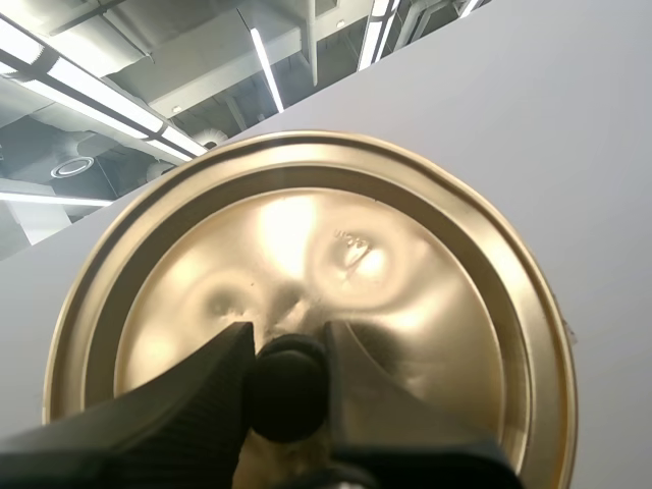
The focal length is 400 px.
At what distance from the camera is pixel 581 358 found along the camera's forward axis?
0.368 meters

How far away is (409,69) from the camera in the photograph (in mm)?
378

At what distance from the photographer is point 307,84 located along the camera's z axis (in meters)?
2.153

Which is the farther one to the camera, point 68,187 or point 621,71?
point 68,187

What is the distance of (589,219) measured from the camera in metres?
0.362

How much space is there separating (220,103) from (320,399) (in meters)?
2.101

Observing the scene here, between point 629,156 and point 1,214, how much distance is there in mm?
1768

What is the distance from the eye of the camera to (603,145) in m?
0.365

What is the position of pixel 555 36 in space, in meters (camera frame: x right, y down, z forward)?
(0.215, -0.200, 0.379)

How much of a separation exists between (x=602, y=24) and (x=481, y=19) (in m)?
0.115

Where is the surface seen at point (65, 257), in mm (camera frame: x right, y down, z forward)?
(-230, 12, 337)

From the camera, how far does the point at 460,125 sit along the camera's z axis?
1.216 ft

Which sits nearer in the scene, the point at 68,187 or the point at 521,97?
the point at 521,97

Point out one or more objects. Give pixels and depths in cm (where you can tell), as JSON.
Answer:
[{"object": "black knob", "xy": [288, 392], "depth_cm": 11.3}, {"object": "lid", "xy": [406, 296]}]

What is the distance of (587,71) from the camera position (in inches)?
14.62

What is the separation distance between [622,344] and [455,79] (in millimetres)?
296

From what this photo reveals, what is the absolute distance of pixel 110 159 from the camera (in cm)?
176.0
